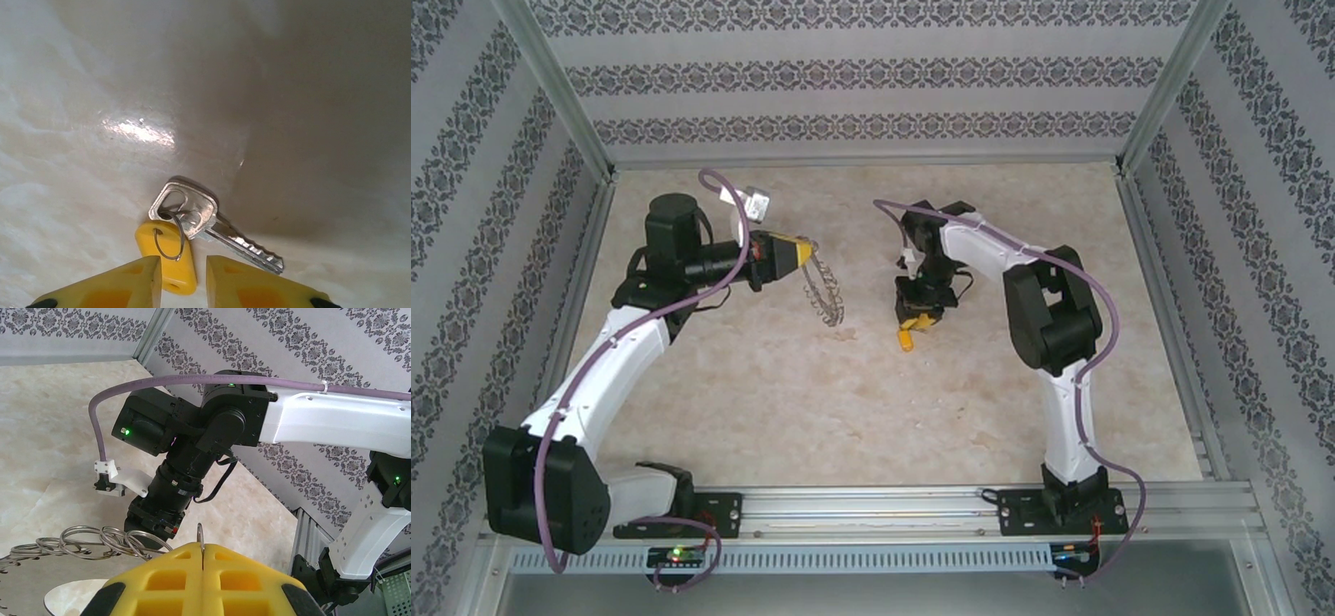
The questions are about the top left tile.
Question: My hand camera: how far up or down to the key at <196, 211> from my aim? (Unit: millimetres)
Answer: 14 millimeters up

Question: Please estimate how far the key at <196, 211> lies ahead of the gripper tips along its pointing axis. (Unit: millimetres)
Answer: 13 millimeters

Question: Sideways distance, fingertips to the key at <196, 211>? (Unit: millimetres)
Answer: 4 millimeters to the right

